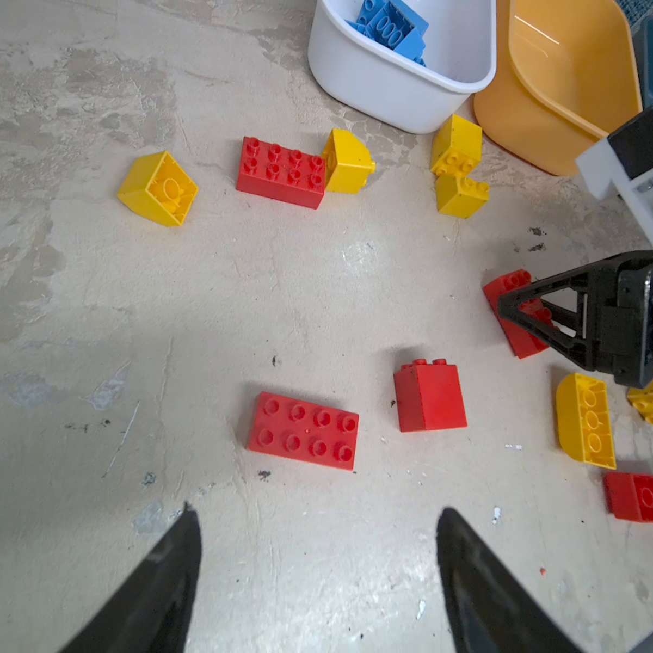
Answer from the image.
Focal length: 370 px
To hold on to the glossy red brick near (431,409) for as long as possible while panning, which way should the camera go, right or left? Right
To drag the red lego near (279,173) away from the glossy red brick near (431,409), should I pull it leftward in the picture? Yes
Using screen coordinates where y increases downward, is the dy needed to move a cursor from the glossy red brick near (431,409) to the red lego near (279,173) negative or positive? Negative
